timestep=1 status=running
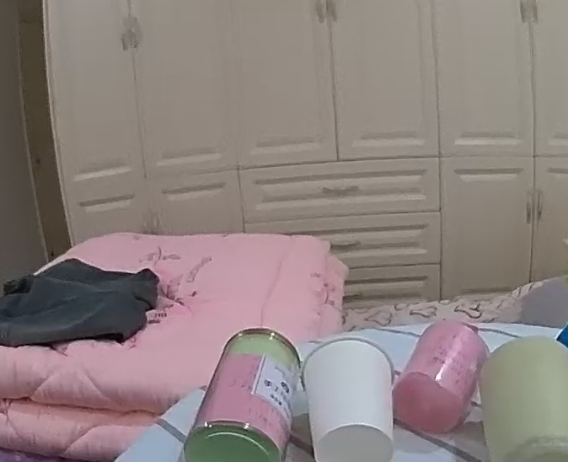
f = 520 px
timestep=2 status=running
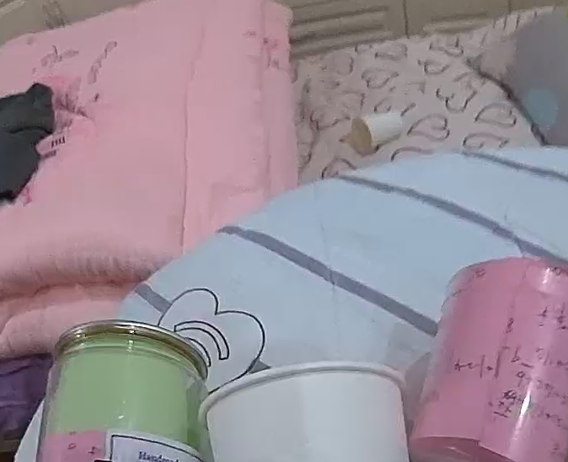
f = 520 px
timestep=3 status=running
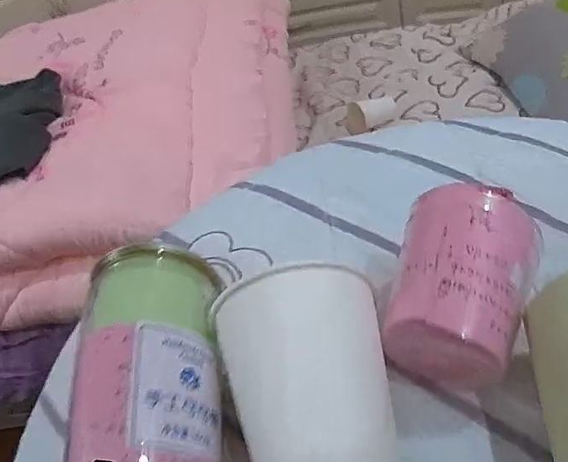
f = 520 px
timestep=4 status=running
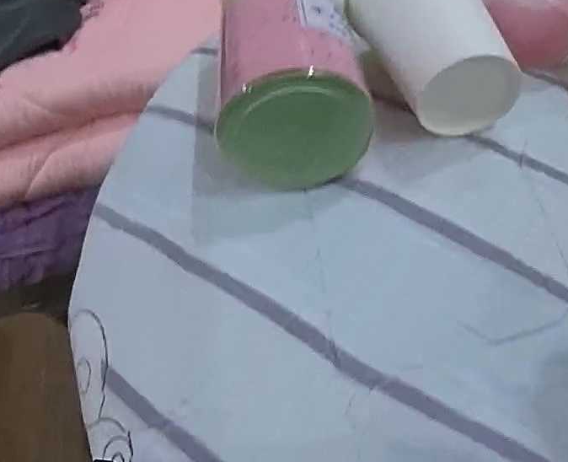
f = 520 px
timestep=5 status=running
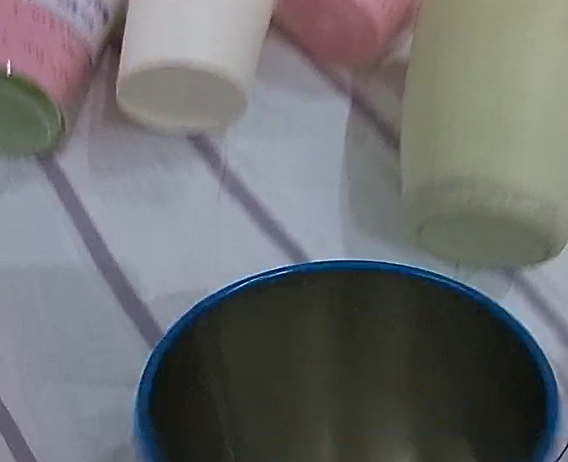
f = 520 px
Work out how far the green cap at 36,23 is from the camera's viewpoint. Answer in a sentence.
The distance from the camera to the green cap at 36,23 is 6.9 in.
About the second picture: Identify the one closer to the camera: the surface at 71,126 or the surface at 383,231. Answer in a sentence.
Between the surface at 71,126 and the surface at 383,231, the one more in the foreground is the surface at 383,231.
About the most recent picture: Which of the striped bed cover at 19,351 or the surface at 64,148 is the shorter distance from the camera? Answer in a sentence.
Between the striped bed cover at 19,351 and the surface at 64,148, the one closer to the camera is the striped bed cover at 19,351.
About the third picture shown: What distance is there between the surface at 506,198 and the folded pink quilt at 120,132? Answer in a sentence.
The Euclidean distance from the surface at 506,198 to the folded pink quilt at 120,132 measures 27.1 in.
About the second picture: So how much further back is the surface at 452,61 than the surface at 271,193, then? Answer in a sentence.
Along the optical axis, the surface at 452,61 is offset behind the surface at 271,193 by 19.6 in.
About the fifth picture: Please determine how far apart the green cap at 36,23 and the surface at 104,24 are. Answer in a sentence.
As the crow flies, the green cap at 36,23 to the surface at 104,24 is 1.4 in.
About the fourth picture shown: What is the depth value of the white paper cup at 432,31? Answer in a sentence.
The distance between the lens and the white paper cup at 432,31 is 8.2 in.
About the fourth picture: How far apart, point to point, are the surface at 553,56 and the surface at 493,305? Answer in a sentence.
The 3D distance between the surface at 553,56 and the surface at 493,305 comes to 6.4 in.
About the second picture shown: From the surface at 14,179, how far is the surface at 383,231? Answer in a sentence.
Taking depth into account, the surface at 14,179 and the surface at 383,231 are 25.2 in apart.
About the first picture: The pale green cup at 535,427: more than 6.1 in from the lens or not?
yes
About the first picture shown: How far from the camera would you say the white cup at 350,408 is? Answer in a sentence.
The white cup at 350,408 lies at roughly 12.6 in from the camera.
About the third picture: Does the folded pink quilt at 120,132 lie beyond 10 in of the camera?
yes
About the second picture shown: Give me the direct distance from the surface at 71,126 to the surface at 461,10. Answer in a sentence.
Measured in 3D, the distance from the surface at 71,126 to the surface at 461,10 is 56.8 in.
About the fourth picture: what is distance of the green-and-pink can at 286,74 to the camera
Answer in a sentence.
The distance from the camera to the green-and-pink can at 286,74 comes out to 7.5 in.
